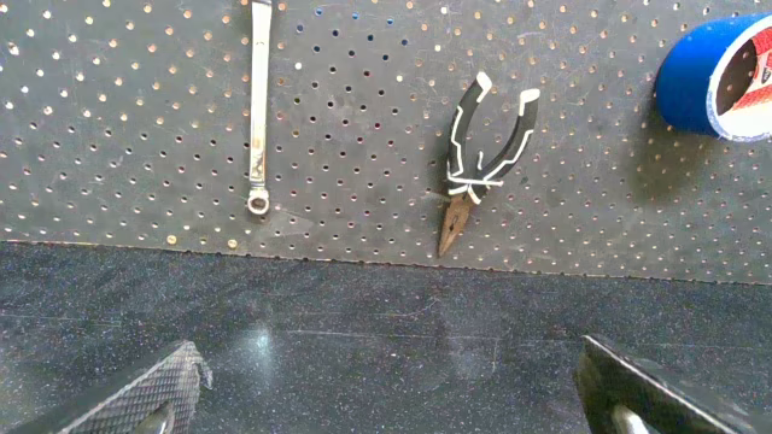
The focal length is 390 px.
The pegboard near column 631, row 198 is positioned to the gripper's right.
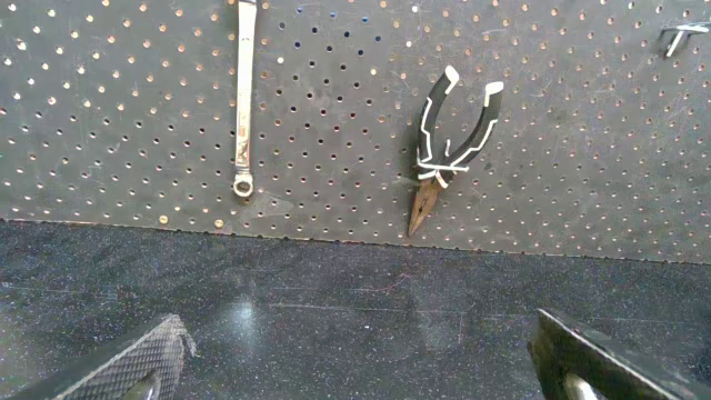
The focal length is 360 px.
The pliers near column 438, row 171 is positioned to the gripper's right.
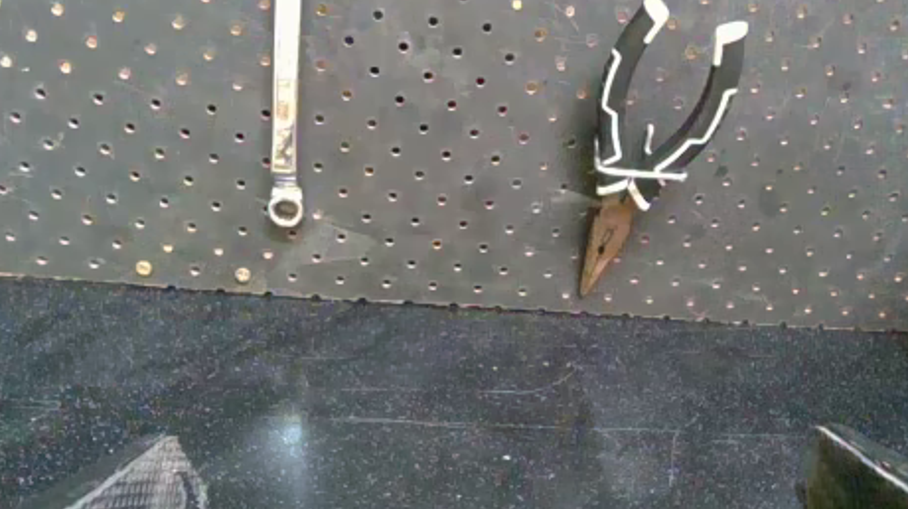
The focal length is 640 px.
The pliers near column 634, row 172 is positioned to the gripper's right.
